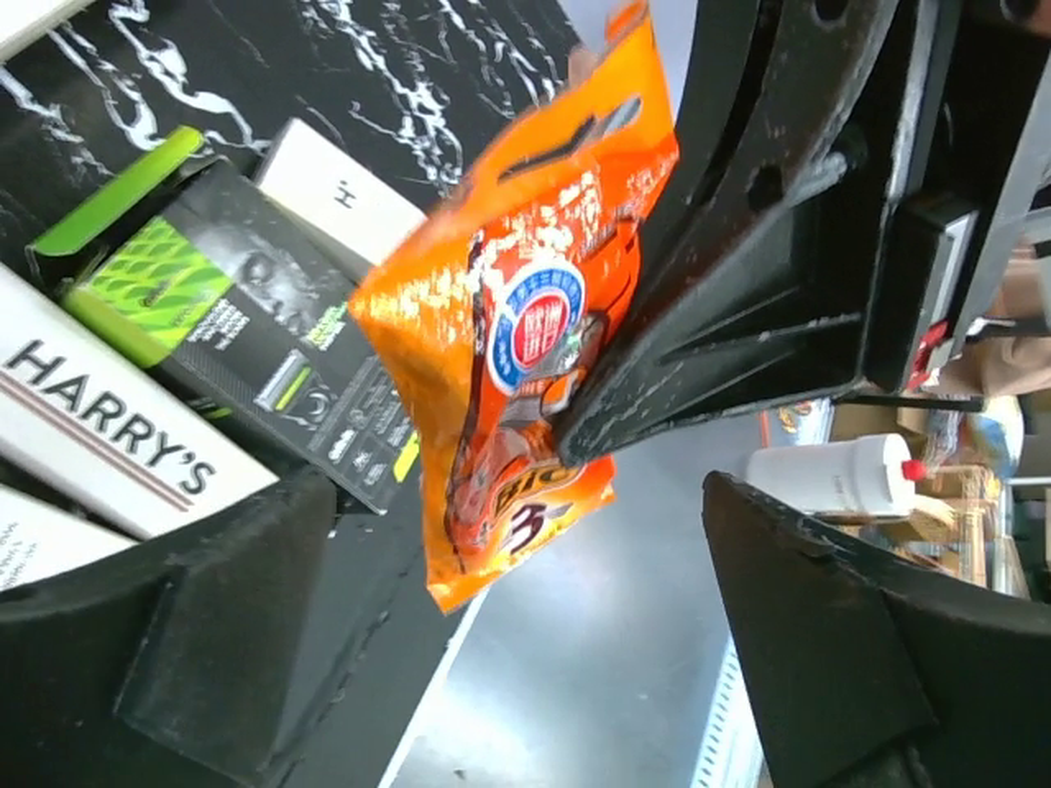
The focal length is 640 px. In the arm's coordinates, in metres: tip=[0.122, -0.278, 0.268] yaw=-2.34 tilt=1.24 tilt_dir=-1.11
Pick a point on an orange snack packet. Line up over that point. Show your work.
Orange snack packet: pixel (490, 312)
Spot straight below the gripper: (491, 485)
Gap right in the image ≈ -0.040 m
Gap up in the image ≈ 0.023 m
Image right, in the arm's axes = (cos(yaw), sin(yaw)) = (cos(-2.34), sin(-2.34)) = (-0.696, -0.718)
Image up, in the arm's axes = (-sin(yaw), cos(yaw)) = (0.718, -0.696)
Move = gap right * image right + gap up * image up = -0.040 * (-0.696, -0.718) + 0.023 * (0.718, -0.696) = (0.044, 0.013) m
Goal = tip + move = (0.122, -0.278) + (0.044, 0.013) = (0.166, -0.265) m
Distance to move = sqrt(0.044^2 + 0.013^2) = 0.046 m
Lined up already (within 0.02 m)? 0.046 >= 0.02, so no
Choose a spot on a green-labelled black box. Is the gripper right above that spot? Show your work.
Green-labelled black box: pixel (217, 296)
Spot straight below the gripper: (491, 485)
Gap right in the image ≈ -0.010 m
Gap up in the image ≈ 0.103 m
Image right, in the arm's axes = (cos(yaw), sin(yaw)) = (cos(-2.34), sin(-2.34)) = (-0.696, -0.718)
Image up, in the arm's axes = (-sin(yaw), cos(yaw)) = (0.718, -0.696)
Move = gap right * image right + gap up * image up = -0.010 * (-0.696, -0.718) + 0.103 * (0.718, -0.696) = (0.081, -0.065) m
Goal = tip + move = (0.122, -0.278) + (0.081, -0.065) = (0.203, -0.343) m
Distance to move = sqrt(0.081^2 + (-0.065)^2) = 0.104 m
Lined up (within 0.02 m)? 0.104 >= 0.02, so no
